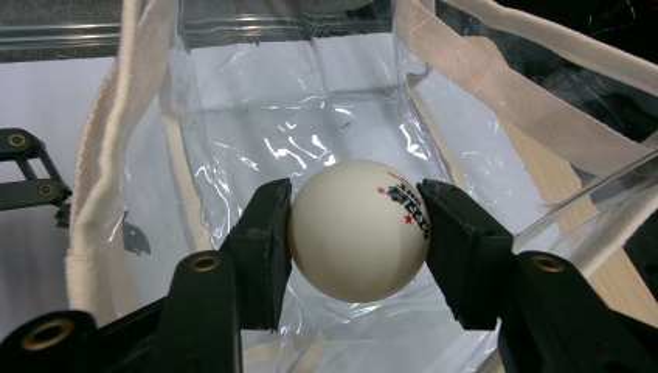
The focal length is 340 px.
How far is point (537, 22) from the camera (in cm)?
15.0
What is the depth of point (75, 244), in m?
0.077
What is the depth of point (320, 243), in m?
0.082
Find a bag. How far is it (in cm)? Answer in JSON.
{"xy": [410, 97], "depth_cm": 36.2}
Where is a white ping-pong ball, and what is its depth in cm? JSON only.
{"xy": [357, 223], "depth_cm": 8.0}
